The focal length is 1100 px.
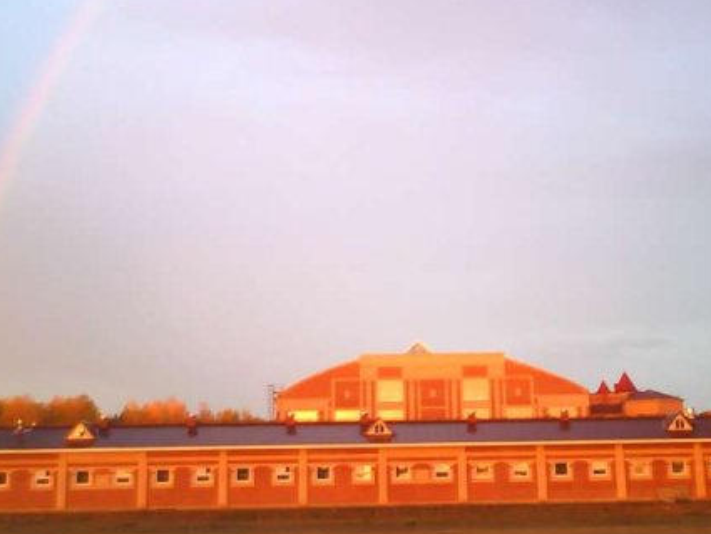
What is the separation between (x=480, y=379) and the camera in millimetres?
79863

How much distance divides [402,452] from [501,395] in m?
20.5

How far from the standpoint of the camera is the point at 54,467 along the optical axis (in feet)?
202

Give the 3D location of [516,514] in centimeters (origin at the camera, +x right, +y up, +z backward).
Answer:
(712, -1098, -4867)

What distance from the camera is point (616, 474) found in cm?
6036

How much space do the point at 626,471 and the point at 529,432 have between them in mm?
5679

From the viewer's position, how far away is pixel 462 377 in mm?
79847

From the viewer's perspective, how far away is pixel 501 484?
60.6 meters

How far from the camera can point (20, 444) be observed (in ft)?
205

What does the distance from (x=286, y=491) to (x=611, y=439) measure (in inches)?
712

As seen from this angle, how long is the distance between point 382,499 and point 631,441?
46.2ft

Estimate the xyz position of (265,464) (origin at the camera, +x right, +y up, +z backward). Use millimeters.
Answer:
(-4943, -10865, -60886)

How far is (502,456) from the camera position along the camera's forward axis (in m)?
60.6

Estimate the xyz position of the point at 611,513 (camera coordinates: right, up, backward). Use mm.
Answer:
(11424, -10988, -48887)

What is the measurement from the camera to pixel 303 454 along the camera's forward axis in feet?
199

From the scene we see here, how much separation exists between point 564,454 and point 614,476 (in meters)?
2.99

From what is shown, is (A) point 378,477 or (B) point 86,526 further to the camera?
(A) point 378,477

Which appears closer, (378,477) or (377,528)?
(377,528)

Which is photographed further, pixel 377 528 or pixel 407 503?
pixel 407 503

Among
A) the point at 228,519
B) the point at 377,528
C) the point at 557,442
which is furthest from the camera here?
the point at 557,442

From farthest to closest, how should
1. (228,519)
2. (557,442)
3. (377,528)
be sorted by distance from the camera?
(557,442), (228,519), (377,528)

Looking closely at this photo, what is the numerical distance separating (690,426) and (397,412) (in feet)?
80.1

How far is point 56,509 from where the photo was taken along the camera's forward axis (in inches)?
2391
